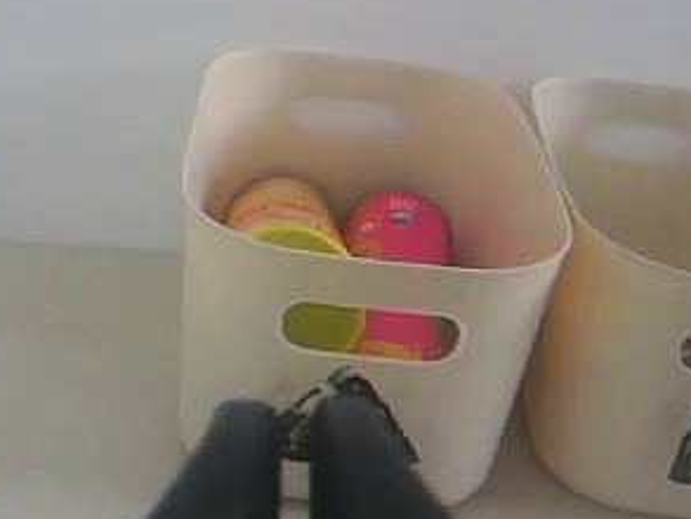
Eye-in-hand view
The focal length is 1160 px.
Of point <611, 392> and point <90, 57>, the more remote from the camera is point <90, 57>.
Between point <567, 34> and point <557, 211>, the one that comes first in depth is point <557, 211>.
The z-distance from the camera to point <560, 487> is 598 millimetres.
